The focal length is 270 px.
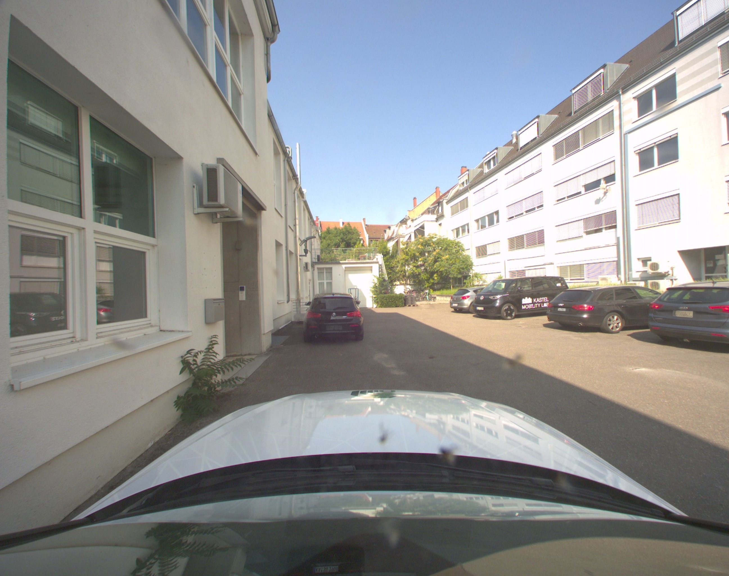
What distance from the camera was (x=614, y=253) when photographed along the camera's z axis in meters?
16.9

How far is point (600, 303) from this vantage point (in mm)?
8244

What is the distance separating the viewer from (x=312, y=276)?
23.3 meters

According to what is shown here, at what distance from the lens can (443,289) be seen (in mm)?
31835

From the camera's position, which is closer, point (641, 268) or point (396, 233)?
point (641, 268)

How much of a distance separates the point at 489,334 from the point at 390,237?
47268 millimetres

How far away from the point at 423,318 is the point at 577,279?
16.0m

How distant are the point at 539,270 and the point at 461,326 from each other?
1621 centimetres

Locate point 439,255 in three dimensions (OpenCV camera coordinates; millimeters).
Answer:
(7632, -3366, 29851)

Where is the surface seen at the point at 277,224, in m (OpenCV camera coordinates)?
(-3.67, -2.45, 10.89)

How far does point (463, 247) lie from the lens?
33198mm

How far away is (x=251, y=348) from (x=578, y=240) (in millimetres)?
22221

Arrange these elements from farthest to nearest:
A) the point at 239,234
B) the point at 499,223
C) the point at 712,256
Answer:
the point at 499,223, the point at 712,256, the point at 239,234

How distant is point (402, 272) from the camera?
3006cm

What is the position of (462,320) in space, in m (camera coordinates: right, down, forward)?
(4.13, 1.51, 12.13)

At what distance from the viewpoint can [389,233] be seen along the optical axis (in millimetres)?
58267

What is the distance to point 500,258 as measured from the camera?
27373 mm

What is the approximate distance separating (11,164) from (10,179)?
9 centimetres

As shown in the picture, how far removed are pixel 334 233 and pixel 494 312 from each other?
149ft

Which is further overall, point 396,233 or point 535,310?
point 396,233

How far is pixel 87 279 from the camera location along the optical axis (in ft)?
7.85

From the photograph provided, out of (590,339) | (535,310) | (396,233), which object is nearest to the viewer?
(590,339)

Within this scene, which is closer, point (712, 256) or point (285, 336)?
point (285, 336)
